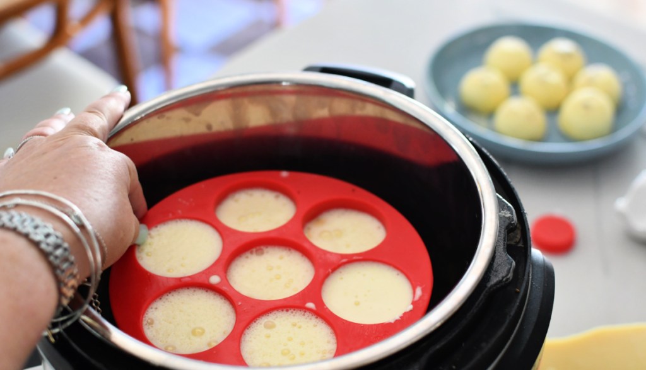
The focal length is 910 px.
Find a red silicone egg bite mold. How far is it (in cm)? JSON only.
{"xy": [287, 236], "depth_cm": 59.3}
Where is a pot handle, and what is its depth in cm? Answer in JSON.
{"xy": [369, 76], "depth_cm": 62.6}
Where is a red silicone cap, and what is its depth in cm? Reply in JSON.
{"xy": [553, 234], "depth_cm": 71.1}
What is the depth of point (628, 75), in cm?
85.9
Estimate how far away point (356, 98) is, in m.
0.599
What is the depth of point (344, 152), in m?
0.637
